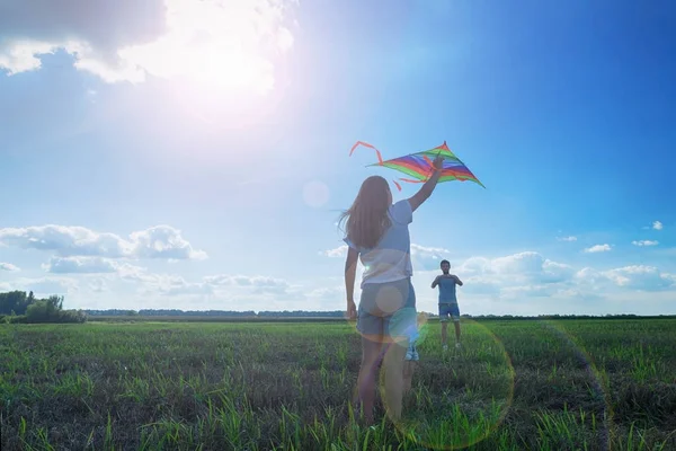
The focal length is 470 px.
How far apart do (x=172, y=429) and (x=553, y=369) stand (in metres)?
4.89

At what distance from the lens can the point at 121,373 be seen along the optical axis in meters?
6.54

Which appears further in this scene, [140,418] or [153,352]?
[153,352]

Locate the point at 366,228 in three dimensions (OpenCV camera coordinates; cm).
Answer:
(24, 2, 387)

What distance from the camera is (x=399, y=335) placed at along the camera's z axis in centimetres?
374

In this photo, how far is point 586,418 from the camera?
4340 millimetres

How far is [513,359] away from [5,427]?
23.3ft

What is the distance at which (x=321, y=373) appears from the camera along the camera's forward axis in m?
6.25

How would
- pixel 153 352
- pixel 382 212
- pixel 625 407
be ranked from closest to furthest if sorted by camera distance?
1. pixel 382 212
2. pixel 625 407
3. pixel 153 352

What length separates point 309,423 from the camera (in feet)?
12.3

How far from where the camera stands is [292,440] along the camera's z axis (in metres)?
3.40

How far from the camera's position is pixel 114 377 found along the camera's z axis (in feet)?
21.2

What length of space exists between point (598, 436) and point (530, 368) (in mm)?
3807

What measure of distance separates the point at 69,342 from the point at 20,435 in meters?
9.67

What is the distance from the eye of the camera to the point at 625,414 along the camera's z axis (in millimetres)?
4488

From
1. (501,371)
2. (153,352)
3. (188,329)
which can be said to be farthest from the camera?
(188,329)

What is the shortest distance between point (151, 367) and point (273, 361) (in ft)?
6.52

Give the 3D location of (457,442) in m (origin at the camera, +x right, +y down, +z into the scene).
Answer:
(0.81, 1.46, 3.16)

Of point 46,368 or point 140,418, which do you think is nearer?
point 140,418

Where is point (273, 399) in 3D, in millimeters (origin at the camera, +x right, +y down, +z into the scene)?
(-641, 1723, 4629)

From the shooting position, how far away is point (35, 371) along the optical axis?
7156 millimetres

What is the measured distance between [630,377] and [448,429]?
12.1 feet

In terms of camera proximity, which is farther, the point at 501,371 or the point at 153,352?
the point at 153,352
